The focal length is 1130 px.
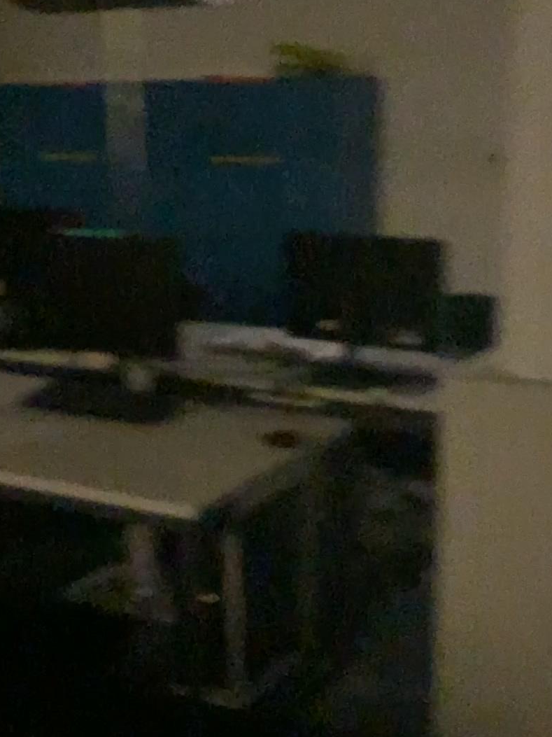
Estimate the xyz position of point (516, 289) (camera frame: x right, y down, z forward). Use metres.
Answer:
(0.55, -0.18, 2.58)

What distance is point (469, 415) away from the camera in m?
2.59

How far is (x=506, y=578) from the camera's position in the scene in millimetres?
2664

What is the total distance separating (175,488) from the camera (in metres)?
2.61

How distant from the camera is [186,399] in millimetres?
3374

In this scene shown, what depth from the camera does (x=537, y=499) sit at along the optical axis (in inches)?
102

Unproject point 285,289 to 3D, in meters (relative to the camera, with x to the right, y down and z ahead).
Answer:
(0.03, -0.25, 3.62)

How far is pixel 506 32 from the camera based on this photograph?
2.48m

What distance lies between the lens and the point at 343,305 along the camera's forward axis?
3.52 meters

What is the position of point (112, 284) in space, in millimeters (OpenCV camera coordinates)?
(-468, -241, 3221)

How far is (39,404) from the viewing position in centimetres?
325

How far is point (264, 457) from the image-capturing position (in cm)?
283
